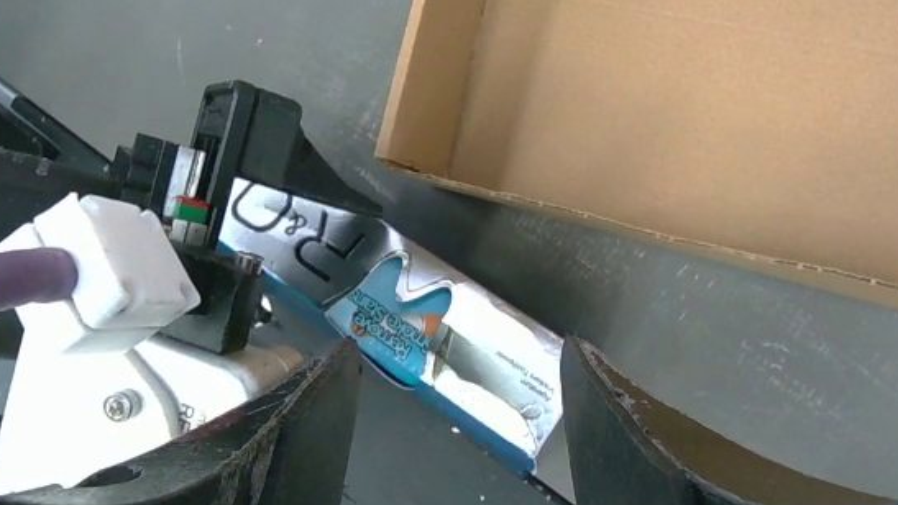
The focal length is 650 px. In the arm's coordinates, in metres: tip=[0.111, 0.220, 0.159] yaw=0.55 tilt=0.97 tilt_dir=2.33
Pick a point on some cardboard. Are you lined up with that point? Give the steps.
Cardboard: at (739, 63)
Going straight down, the gripper lands at: (542, 333)
Offset right in the picture ≈ 0.078 m
Offset up in the picture ≈ 0.114 m
Picture right, in the arm's axes = (cos(yaw), sin(yaw)) = (cos(0.55), sin(0.55)) = (0.853, 0.523)
Picture up, in the arm's axes = (-sin(yaw), cos(yaw)) = (-0.523, 0.853)
Move = offset right × picture right + offset up × picture up = 0.078 × (0.853, 0.523) + 0.114 × (-0.523, 0.853) = (0.007, 0.138) m
Target = tip + move = (0.111, 0.220) + (0.007, 0.138) = (0.118, 0.358) m
Length of the move = √(0.007² + 0.138²) = 0.138 m
Lined up (within 0.02 m)? 0.138 ≥ 0.02, so no
